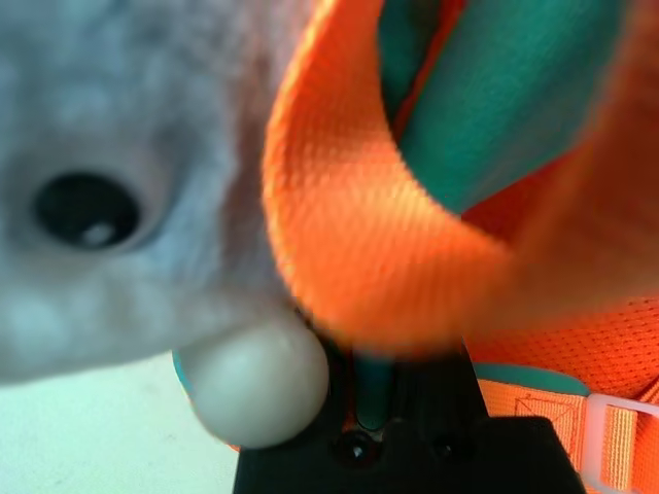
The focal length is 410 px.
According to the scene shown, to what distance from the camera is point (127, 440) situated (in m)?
0.19

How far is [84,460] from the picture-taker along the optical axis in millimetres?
187

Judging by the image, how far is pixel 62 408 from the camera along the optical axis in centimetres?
20.0

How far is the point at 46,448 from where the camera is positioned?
190 millimetres

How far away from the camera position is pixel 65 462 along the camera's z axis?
7.37 inches

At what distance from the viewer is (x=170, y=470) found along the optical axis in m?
0.18

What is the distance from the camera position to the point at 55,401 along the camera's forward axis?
0.20 metres

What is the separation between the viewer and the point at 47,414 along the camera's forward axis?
198mm

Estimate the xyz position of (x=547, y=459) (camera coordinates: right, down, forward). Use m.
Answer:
(0.032, 0.030, 0.057)

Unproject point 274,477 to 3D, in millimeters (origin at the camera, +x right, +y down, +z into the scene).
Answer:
(-7, 33, 58)

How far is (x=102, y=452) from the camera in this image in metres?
0.19
